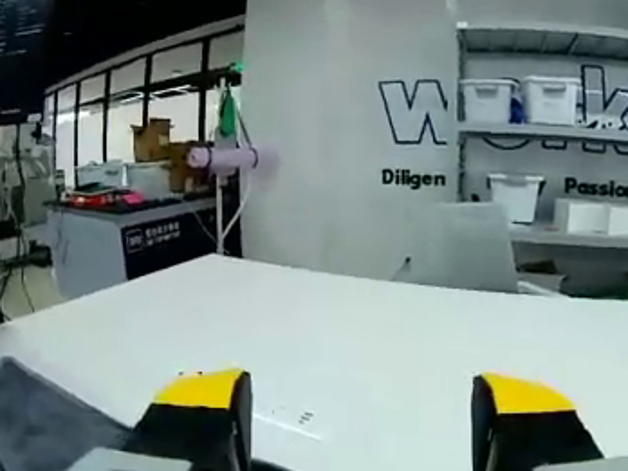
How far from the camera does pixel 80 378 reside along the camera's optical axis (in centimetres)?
51.1

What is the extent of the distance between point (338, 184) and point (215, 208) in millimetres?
928

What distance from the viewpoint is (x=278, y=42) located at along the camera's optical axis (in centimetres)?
247.9

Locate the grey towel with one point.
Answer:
(27, 443)

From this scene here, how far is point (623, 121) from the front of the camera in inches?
69.27

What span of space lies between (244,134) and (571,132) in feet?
6.540

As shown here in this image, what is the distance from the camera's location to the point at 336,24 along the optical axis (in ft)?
7.806

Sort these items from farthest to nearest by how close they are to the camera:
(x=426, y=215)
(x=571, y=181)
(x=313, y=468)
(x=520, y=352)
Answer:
(x=571, y=181) > (x=426, y=215) > (x=520, y=352) > (x=313, y=468)

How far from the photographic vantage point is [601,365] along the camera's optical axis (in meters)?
0.495

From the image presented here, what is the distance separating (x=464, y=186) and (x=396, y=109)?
0.700 metres

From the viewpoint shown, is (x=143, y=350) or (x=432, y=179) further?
(x=432, y=179)

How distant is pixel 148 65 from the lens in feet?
13.342

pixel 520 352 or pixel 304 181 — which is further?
pixel 304 181

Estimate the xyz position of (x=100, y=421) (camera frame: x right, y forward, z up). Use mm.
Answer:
(-289, 406, -252)

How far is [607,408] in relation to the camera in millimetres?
391

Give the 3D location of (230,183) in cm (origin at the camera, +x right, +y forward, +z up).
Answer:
(-63.2, 279.2, 37.9)

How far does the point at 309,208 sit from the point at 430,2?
167.7 centimetres

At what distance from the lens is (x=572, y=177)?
79.29 inches
